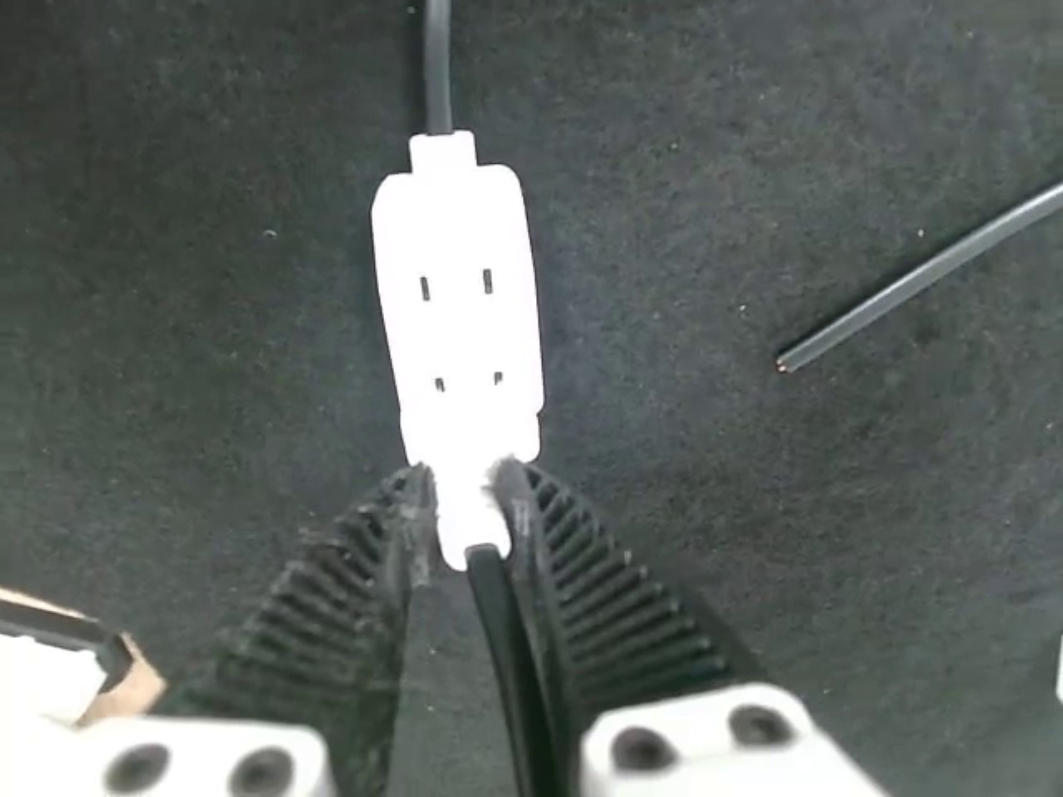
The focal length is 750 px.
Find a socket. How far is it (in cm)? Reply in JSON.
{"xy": [457, 299], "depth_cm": 14.2}
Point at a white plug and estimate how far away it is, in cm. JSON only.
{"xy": [474, 528], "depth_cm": 13.0}
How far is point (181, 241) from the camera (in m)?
0.15
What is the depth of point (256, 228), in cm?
15.4
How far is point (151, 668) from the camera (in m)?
0.20
